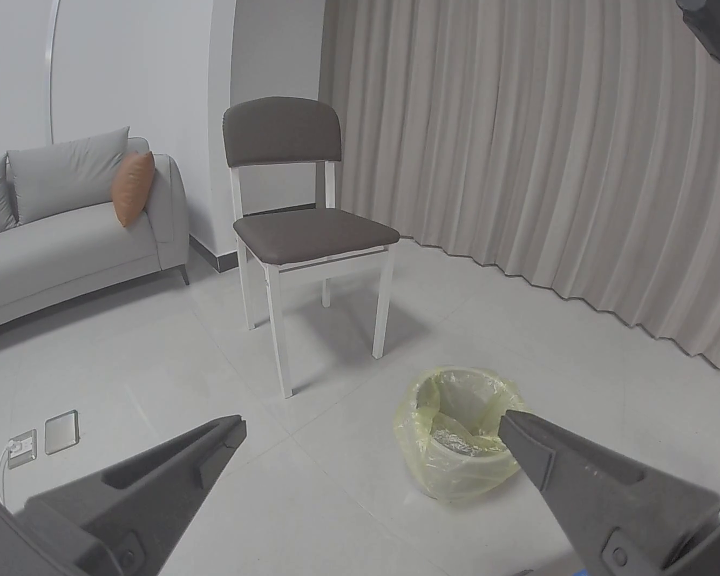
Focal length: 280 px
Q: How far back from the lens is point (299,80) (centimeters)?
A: around 195.1 centimeters
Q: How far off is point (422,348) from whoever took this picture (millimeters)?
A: around 1001 millimeters
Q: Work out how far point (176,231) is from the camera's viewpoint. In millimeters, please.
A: around 1111 millimeters
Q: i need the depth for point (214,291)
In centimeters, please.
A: around 125.0 centimeters
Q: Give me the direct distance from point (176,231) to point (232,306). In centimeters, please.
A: around 43.1 centimeters
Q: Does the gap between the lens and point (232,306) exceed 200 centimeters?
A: no
